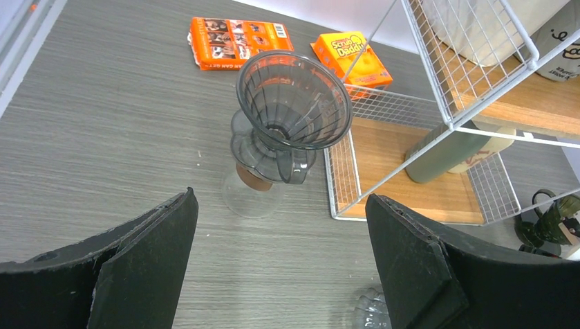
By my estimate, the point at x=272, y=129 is 32.3 cm from the camera.
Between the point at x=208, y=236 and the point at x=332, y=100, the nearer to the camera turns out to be the point at x=332, y=100.
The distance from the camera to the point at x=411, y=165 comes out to 50.9 cm.
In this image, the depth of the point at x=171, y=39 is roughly 51.3 cm.
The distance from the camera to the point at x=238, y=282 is 37.0 cm.
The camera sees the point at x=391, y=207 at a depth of 12.1 cm.
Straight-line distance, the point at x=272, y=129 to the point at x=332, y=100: 7.6 cm.
